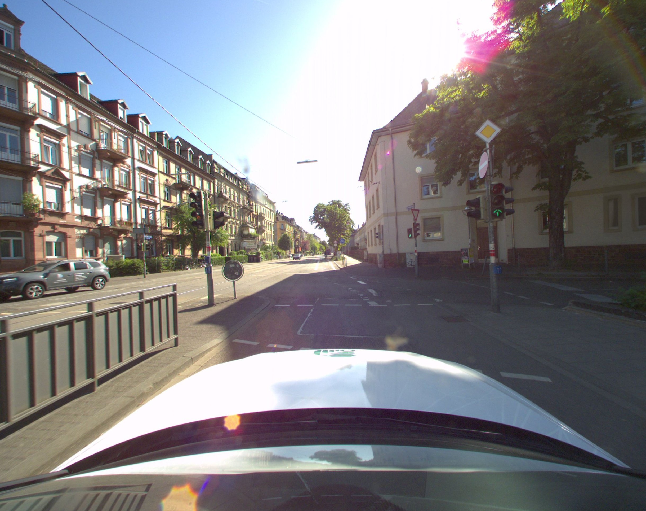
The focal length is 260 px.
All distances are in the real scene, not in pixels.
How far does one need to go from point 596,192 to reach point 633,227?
7.72 feet

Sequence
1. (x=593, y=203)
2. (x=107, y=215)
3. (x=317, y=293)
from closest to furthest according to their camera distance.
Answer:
(x=317, y=293)
(x=593, y=203)
(x=107, y=215)

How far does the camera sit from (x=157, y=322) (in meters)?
3.84

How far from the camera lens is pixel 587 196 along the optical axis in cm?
1367

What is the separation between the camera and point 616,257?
42.9 ft

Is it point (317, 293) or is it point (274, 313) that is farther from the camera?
point (317, 293)

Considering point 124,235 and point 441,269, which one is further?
point 124,235

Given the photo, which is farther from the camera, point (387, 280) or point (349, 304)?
point (387, 280)

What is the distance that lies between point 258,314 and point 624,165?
19.5 metres

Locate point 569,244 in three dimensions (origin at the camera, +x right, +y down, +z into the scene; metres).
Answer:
(14.15, -0.64, 14.22)

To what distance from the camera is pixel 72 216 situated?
73.7 feet

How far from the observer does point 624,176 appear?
41.8 ft

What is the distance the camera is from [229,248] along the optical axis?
53.8 m

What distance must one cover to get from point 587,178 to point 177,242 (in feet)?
138

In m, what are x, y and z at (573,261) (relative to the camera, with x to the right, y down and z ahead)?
(14.25, 0.32, 14.14)

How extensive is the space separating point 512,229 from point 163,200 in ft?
124

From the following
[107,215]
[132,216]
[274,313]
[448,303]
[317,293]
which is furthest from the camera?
[132,216]

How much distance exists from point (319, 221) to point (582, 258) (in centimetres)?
4647

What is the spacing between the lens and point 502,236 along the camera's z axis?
642 inches

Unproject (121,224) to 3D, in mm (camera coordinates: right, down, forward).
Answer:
(-20641, -3187, 27090)

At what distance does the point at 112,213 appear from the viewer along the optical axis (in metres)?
26.6

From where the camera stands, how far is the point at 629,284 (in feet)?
15.9

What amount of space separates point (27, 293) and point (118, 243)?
59.7 feet
